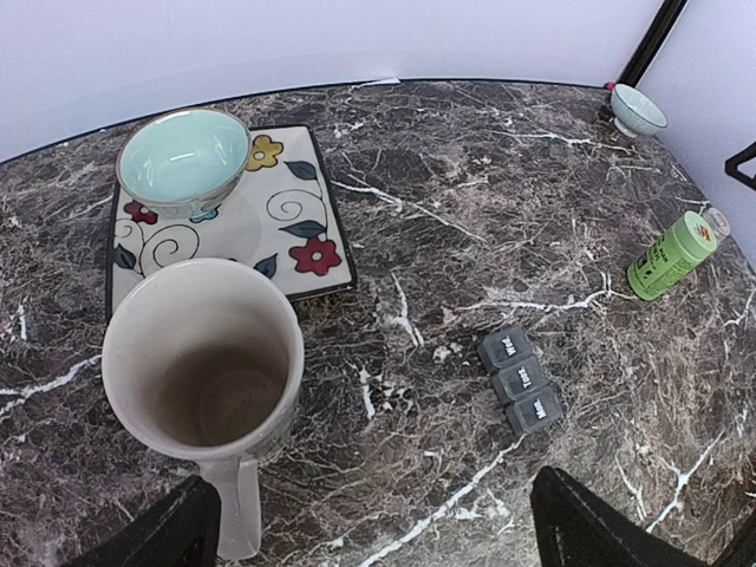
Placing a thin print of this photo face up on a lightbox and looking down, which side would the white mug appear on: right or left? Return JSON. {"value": "left"}
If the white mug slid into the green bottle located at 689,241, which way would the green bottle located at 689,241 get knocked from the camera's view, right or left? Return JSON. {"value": "right"}
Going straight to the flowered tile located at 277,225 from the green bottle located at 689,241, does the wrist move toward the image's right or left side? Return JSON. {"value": "left"}
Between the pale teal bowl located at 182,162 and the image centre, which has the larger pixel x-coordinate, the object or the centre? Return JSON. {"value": "the centre"}
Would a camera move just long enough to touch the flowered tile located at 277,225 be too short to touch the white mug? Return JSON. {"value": "no"}
